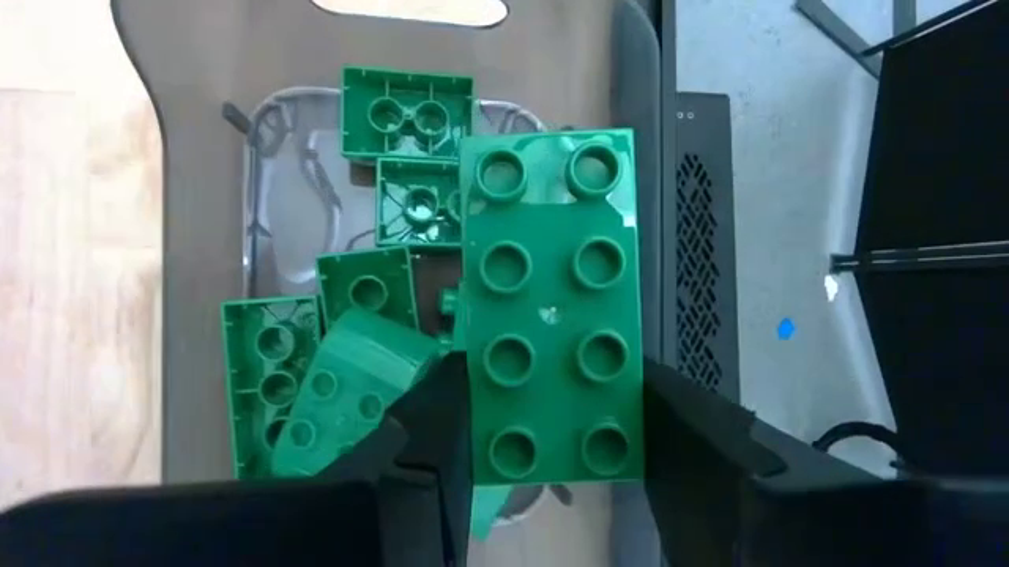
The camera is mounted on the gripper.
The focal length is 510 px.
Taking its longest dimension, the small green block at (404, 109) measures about 4.7 centimeters.
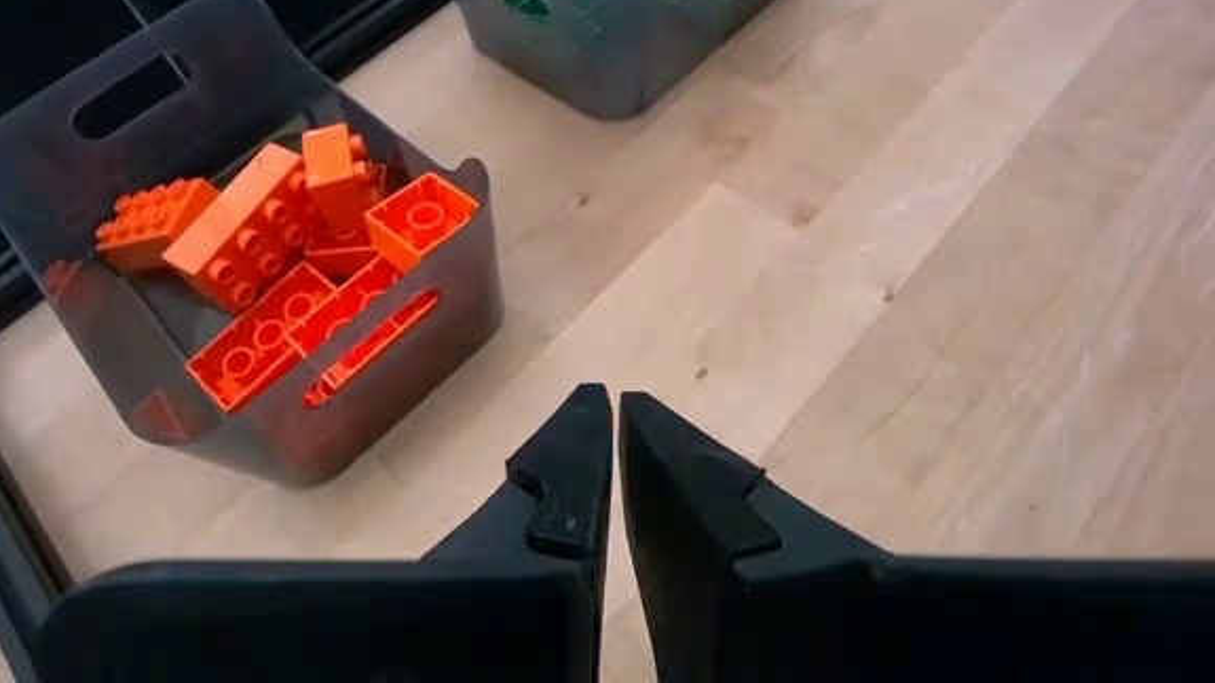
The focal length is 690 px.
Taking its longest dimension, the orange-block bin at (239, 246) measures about 5.9 centimeters.
